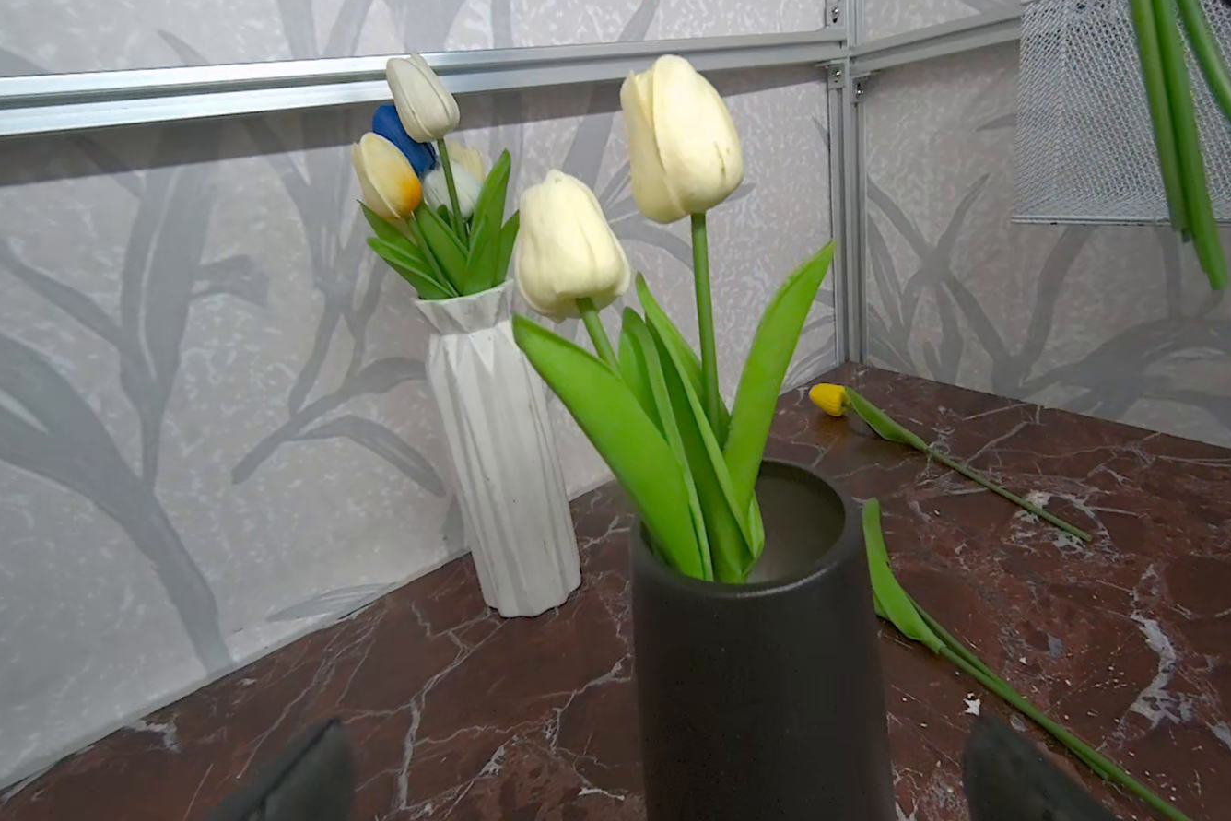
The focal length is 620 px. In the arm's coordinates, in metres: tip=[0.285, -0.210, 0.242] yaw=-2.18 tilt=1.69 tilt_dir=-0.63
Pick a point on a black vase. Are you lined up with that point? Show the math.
Black vase: pixel (763, 711)
Where the gripper would land if lowered vertically: below the picture
Offset right in the picture ≈ 0.022 m
Offset up in the picture ≈ 0.057 m
Picture right, in the arm's axes = (cos(yaw), sin(yaw)) = (cos(-2.18), sin(-2.18)) = (-0.572, -0.820)
Picture up, in the arm's axes = (-sin(yaw), cos(yaw)) = (0.820, -0.572)
Move = offset right × picture right + offset up × picture up = 0.022 × (-0.572, -0.820) + 0.057 × (0.820, -0.572) = (0.034, -0.051) m
Goal = tip + move = (0.285, -0.210) + (0.034, -0.051) = (0.319, -0.261) m
Distance to move = √(0.034² + (-0.051)²) = 0.061 m
Lined up (within 0.02 m)? 0.061 ≥ 0.02, so no
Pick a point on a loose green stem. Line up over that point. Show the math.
Loose green stem: pixel (1017, 702)
Where the gripper would land if lowered vertically: below the picture
Offset right in the picture ≈ 0.184 m
Offset up in the picture ≈ 0.210 m
Picture right, in the arm's axes = (cos(yaw), sin(yaw)) = (cos(-2.18), sin(-2.18)) = (-0.572, -0.820)
Picture up, in the arm's axes = (-sin(yaw), cos(yaw)) = (0.820, -0.572)
Move = offset right × picture right + offset up × picture up = 0.184 × (-0.572, -0.820) + 0.210 × (0.820, -0.572) = (0.067, -0.271) m
Goal = tip + move = (0.285, -0.210) + (0.067, -0.271) = (0.352, -0.481) m
Distance to move = √(0.067² + (-0.271)²) = 0.279 m
Already lined up (within 0.02 m)? 0.279 ≥ 0.02, so no
